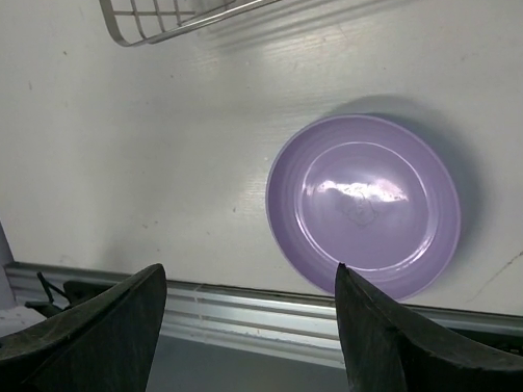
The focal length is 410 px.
How far are the fingers' ends from the lavender plate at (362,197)?

12.1 in.

How far are the fingers' ends from the dish rack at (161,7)?

17.2 in.

